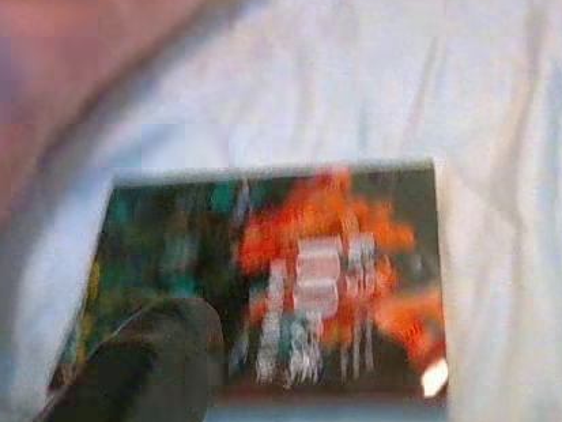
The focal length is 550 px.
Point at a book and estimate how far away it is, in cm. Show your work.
Location: (315, 263)
Endpoints: (89, 281), (440, 281)
Apparent span = 440 - 89 = 351 px
Physical span ≈ 19.0 cm
Depth = focal length · physical span / apparent span = 550 · 19.0 / 351 = 29.8 cm
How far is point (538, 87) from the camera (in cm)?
36.0
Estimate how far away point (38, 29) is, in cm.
30.9
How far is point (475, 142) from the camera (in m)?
0.33
